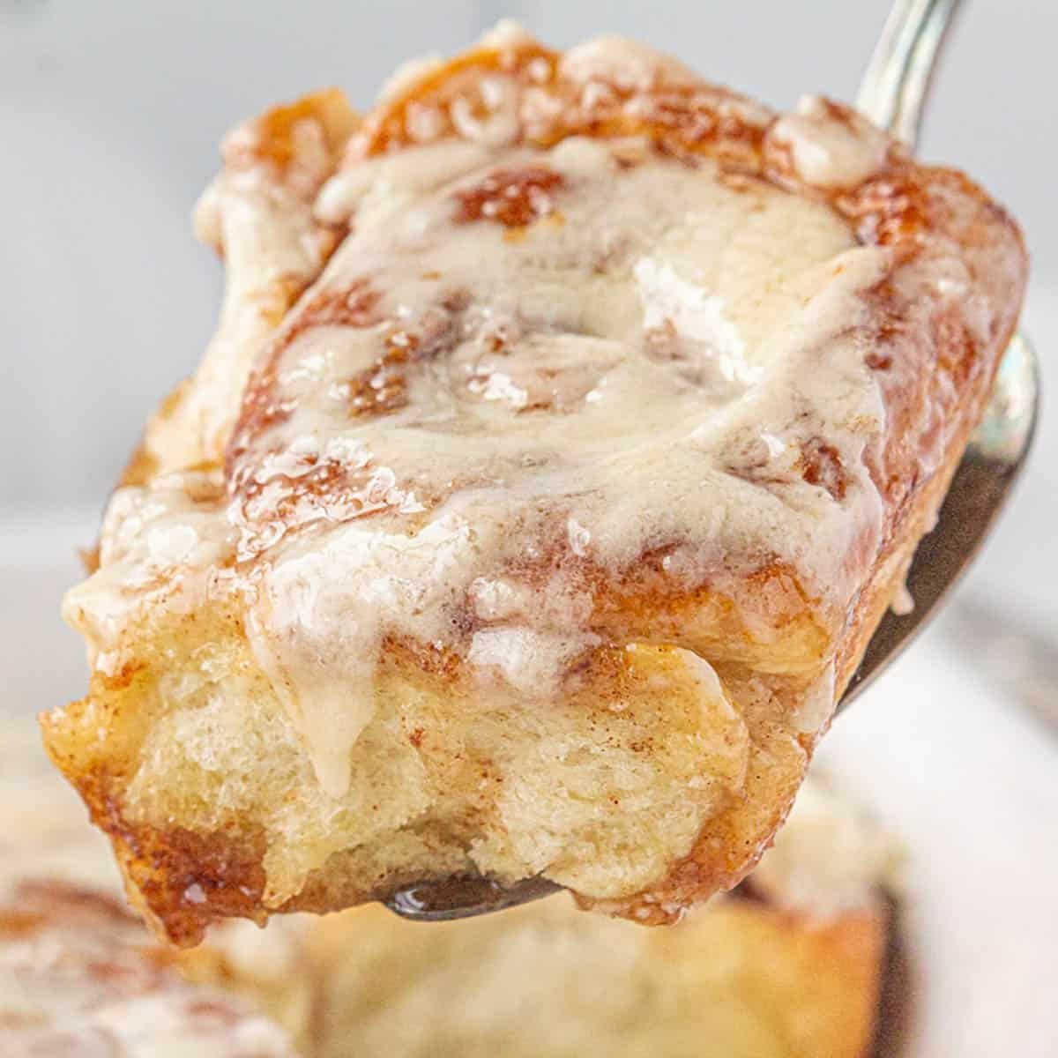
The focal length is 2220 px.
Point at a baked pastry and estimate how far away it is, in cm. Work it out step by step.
Position in the image: (525, 486)
Edge pixels: (132, 878), (880, 137)
Apparent size = √((880 - 132)² + (878 - 137)²) = 1053 px
Actual size ≈ 9.5 cm
Depth = focal length × actual size / apparent size = 2220 × 9.5 / 1053 = 20.0 cm
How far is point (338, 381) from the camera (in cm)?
20.7
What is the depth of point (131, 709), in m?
0.20
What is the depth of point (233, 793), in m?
0.20
